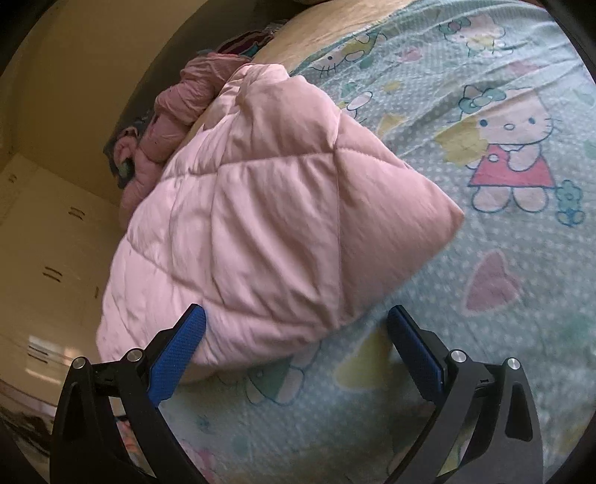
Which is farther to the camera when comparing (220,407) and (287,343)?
(220,407)

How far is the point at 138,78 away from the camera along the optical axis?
1.198 meters

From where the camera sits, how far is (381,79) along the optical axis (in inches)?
6.97

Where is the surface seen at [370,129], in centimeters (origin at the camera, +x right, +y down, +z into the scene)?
(6.0, -9.3, 16.3)

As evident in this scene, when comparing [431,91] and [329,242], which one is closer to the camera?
[329,242]

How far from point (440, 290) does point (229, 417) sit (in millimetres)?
186

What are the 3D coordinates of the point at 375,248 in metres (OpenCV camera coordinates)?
(0.028, 0.002, 0.077)

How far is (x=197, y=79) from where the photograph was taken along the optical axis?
838 mm

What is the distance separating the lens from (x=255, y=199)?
100 millimetres

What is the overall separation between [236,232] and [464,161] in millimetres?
133

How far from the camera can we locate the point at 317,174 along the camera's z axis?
8.5cm

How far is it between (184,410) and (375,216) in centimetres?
27.9

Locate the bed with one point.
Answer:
[503,290]

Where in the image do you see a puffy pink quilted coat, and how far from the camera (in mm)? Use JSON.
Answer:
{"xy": [268, 209], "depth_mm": 95}

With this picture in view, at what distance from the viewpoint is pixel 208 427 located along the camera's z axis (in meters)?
0.156

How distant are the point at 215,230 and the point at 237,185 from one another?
0.97 inches

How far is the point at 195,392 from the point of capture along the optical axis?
0.187 meters

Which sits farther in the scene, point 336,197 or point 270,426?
point 270,426

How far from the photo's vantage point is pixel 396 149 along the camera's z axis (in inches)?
5.44
